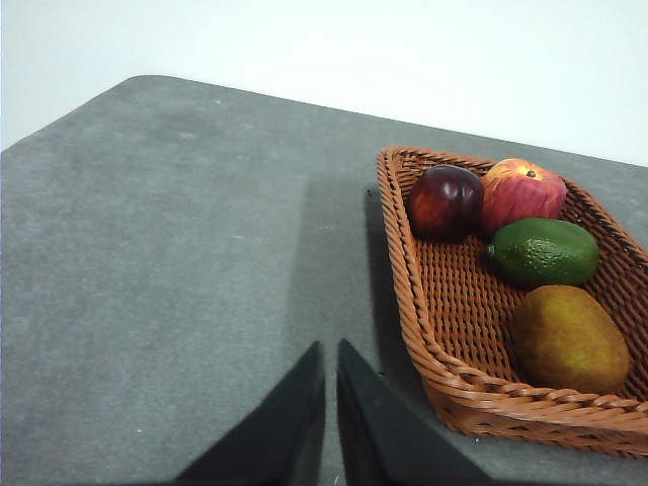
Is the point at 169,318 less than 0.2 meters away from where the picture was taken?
no

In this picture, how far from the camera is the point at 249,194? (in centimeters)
42.1 centimeters

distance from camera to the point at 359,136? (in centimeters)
61.7 centimeters

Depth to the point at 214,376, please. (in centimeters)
24.7 centimeters

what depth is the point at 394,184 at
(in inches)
14.3 inches

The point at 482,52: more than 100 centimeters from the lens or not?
no

